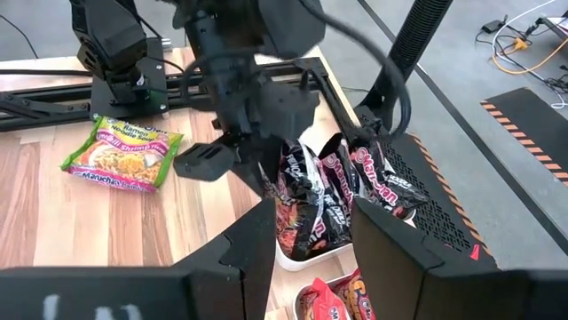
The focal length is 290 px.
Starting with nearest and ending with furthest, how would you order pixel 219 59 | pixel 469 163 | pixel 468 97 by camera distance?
pixel 219 59 < pixel 469 163 < pixel 468 97

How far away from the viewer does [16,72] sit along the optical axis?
0.51 m

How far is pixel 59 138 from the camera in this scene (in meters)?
0.46

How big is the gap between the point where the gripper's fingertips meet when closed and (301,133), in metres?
0.18

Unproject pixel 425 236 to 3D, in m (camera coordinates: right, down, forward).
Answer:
(0.035, 0.019, 0.073)

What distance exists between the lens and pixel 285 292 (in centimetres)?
38.3

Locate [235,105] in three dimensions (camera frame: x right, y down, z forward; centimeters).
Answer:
(-5.1, -5.6, 28.5)

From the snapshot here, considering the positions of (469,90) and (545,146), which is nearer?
(545,146)

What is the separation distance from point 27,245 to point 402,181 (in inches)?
19.97

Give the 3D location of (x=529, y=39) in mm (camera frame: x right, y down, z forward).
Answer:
(2068, -1041, 2415)

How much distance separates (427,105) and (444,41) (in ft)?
2.72

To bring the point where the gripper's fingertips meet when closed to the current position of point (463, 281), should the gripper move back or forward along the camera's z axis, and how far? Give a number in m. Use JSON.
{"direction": "back", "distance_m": 0.060}

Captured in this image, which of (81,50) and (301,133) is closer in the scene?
(301,133)

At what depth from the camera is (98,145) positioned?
1.381ft

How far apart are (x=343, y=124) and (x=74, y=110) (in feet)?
1.54

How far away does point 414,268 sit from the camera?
6.1cm

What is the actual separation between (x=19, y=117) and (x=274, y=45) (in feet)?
1.58

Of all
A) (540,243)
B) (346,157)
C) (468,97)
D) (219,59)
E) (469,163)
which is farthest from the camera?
(468,97)

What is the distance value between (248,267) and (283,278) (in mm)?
360

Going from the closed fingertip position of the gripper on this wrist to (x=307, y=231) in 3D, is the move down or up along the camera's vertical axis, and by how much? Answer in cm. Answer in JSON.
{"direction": "down", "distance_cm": 6.2}

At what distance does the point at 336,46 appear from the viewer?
2.08 meters

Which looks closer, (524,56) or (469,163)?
(469,163)

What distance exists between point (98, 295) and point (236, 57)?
25.0 centimetres

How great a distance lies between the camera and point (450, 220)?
2.558 ft

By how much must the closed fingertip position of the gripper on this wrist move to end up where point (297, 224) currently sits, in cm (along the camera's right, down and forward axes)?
(0.2, 5.3, 21.7)

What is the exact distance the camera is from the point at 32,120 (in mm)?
454

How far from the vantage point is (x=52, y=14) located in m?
1.91
